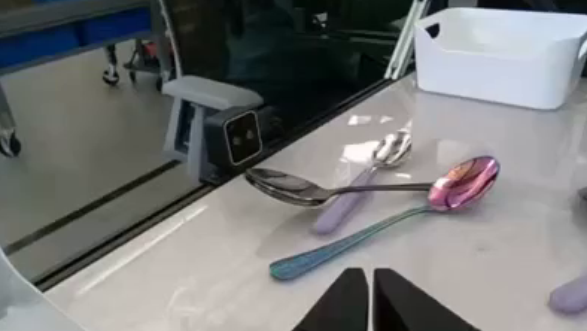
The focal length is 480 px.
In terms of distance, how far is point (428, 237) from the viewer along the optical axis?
341 millimetres

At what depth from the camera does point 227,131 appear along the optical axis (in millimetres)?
437

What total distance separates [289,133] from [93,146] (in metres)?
1.937

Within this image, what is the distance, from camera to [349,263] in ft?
1.064

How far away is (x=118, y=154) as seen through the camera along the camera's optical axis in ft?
7.127

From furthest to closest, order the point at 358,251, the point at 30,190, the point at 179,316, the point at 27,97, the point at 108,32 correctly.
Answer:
the point at 27,97
the point at 108,32
the point at 30,190
the point at 358,251
the point at 179,316

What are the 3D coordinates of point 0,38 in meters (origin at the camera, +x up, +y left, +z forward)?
(0.514, 1.191, 2.086)

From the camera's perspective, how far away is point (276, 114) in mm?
525

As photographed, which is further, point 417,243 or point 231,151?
point 231,151

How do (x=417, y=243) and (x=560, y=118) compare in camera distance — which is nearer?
(x=417, y=243)

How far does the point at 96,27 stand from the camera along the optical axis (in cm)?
232.1

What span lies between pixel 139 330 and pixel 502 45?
0.586 m

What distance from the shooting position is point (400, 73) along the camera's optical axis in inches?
27.38

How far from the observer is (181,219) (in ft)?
1.285

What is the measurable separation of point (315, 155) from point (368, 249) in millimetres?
166

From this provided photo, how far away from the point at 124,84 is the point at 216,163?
2.836 m

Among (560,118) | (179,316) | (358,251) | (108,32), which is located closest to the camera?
(179,316)

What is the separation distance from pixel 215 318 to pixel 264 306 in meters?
0.030

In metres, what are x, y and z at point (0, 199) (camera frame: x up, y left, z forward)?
(-0.130, 1.098, 1.871)

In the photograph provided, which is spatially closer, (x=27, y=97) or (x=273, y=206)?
(x=273, y=206)

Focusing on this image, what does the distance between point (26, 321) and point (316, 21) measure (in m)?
0.723

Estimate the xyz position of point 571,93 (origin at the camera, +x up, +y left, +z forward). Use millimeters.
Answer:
(88, -339, 577)

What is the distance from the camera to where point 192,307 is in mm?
294
